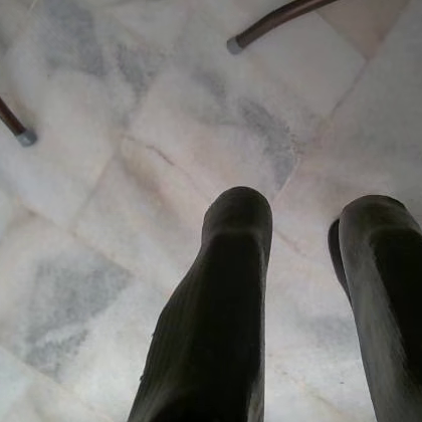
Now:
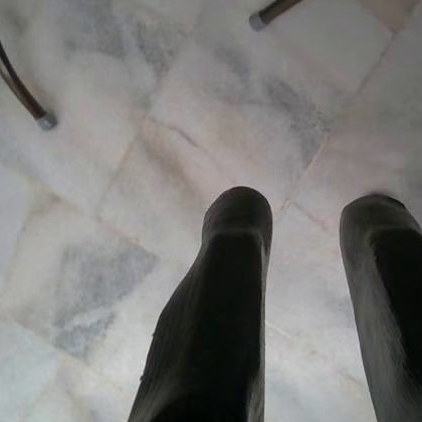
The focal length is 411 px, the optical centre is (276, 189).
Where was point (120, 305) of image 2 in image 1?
[93, 322]
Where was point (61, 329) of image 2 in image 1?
[33, 345]
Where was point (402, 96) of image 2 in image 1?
[373, 121]
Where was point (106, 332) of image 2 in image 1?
[77, 348]
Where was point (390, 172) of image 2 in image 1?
[361, 194]
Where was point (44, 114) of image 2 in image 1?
[24, 130]
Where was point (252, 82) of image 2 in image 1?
[229, 104]
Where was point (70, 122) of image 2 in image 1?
[50, 138]
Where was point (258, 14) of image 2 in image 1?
[235, 38]
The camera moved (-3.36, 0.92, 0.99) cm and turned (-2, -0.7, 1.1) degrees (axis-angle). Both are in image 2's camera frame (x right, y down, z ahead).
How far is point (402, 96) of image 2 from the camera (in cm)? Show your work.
Match in image 1: (373, 121)
Lens distortion: small
Without the rotation = (373, 121) rotated by (2, 0.7, -1.1) degrees = (377, 104)
Disparity in x = 377 - 402 = -25 px
Pixels from centre = 377 - 276 = 101 px
Depth = (focal length · move right - pixels from centre · move ahead) / disparity = (411 · (-3.36) - 101 · 0.99) / (-25) = (-1380.96 - 99.99) / (-25) = -1480.95 / (-25) = 59.2 cm
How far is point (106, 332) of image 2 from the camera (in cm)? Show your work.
Match in image 1: (77, 348)
Lens distortion: small
Without the rotation = (77, 348) rotated by (2, 0.7, -1.1) degrees = (89, 335)
Disparity in x = 89 - 106 = -17 px
Pixels from centre = 89 - 276 = -187 px
Depth = (focal length · move right - pixels from centre · move ahead) / disparity = (411 · (-3.36) - (-187) · 0.99) / (-17) = (-1380.96 - (-185.13)) / (-17) = -1195.83 / (-17) = 70.3 cm
